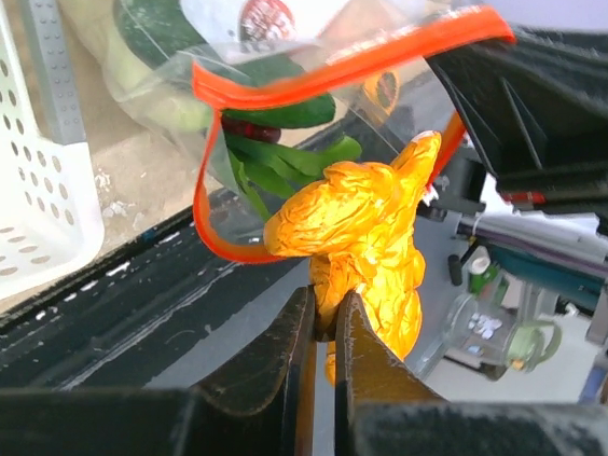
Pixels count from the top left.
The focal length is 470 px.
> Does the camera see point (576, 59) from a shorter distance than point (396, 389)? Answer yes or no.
no
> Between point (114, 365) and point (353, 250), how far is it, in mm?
311
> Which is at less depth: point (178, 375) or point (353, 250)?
point (353, 250)
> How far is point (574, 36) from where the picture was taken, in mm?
167
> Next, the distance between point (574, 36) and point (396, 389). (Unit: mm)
163
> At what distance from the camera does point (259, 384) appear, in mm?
75
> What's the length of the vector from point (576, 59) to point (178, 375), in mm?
397
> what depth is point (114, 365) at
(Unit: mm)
383
